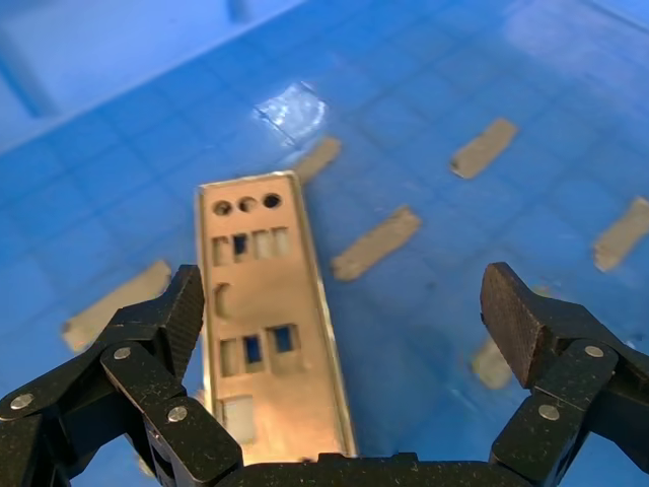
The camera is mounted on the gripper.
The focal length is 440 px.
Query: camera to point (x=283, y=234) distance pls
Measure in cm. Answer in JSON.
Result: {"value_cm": 20.0}
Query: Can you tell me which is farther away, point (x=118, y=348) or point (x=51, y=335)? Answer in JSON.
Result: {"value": "point (x=51, y=335)"}
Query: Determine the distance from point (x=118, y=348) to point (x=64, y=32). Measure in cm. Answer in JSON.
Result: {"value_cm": 19.3}
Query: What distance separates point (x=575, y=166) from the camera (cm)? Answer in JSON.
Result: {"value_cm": 22.9}
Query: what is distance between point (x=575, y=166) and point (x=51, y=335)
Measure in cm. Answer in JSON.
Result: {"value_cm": 26.1}
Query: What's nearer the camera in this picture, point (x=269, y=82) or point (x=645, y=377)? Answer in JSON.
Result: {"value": "point (x=645, y=377)"}
